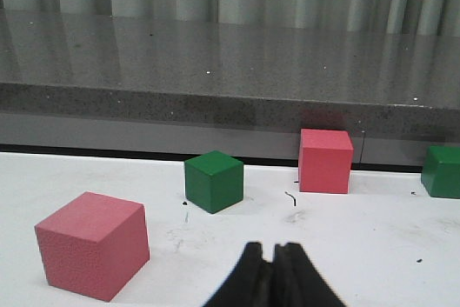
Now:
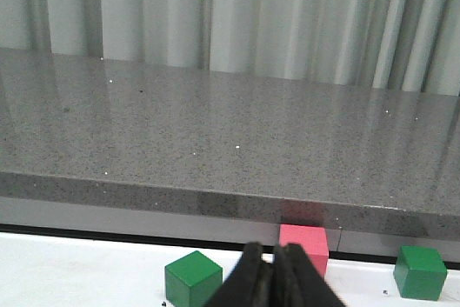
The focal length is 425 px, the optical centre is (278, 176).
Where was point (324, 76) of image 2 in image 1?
[336, 25]
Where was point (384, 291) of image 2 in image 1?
[412, 192]
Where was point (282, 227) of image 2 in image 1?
[302, 132]
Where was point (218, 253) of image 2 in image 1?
hidden
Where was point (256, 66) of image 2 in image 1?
[266, 17]
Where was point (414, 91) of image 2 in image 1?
[429, 35]
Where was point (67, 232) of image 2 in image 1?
[82, 151]
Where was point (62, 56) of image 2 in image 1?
[70, 15]
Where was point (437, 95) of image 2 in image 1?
[454, 37]
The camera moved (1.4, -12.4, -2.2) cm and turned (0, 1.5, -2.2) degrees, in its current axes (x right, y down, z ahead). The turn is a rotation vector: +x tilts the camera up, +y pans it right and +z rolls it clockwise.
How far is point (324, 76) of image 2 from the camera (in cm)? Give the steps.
Same point in image 1: (336, 25)
Lens distortion: small
With the camera's turn undone = (336, 25) rotated by (0, -1.5, 2.2) degrees = (330, 28)
Shift in y = 28 - 76 = -48 px
Pixels from centre = 28 - 176 = -148 px
Depth = (focal length × move down - pixels from centre × move ahead) / shift = (425 × (-12.4) - (-148) × (-2.2)) / (-48) = (-5270 - 325.6) / (-48) = -5595.6 / (-48) = 116.6 cm
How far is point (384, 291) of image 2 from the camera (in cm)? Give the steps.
Same point in image 1: (412, 192)
Lens distortion: small
With the camera's turn undone = (412, 192) rotated by (0, -1.5, 2.2) degrees = (399, 197)
Shift in y = 197 - 291 = -94 px
Pixels from centre = 197 - 176 = 21 px
Depth = (focal length × move down - pixels from centre × move ahead) / shift = (425 × (-12.4) - 21 × (-2.2)) / (-94) = (-5270 - (-46.2)) / (-94) = -5223.8 / (-94) = 55.6 cm
